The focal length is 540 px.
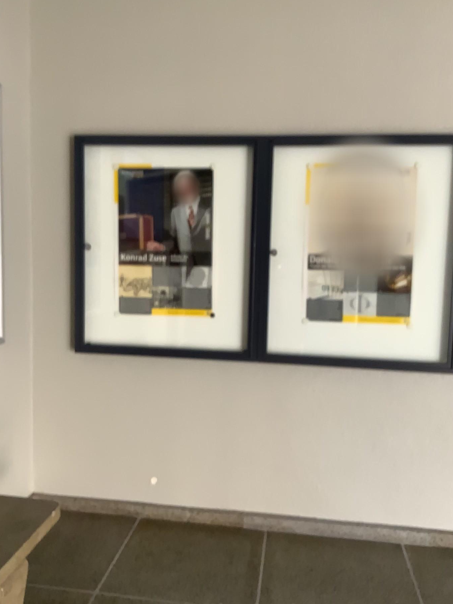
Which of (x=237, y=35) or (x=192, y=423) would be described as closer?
(x=237, y=35)

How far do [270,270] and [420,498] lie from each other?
4.51 ft

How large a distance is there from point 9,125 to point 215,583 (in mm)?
2346

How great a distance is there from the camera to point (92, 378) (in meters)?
2.92

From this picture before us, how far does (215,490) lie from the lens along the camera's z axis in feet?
9.49

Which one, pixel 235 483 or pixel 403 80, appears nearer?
pixel 403 80

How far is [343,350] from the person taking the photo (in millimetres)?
2720

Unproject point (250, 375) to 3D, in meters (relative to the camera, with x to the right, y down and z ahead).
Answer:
(0.12, 0.38, 2.80)

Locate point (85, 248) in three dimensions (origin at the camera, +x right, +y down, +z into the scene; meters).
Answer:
(-0.73, -0.28, 2.80)

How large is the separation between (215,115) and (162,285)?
0.90m

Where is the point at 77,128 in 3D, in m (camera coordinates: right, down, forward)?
(-0.77, -0.90, 2.78)

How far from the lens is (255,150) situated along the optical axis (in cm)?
263

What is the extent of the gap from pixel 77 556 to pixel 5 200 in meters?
1.69

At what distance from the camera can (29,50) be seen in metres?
2.77

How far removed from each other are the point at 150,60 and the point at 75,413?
74.1 inches

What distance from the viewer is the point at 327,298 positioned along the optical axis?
2.70 meters

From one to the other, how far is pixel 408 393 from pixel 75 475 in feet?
5.98

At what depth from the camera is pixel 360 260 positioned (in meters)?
2.66

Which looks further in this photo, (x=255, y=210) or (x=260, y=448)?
(x=260, y=448)

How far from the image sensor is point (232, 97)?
266 cm

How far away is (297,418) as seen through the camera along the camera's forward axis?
279 cm
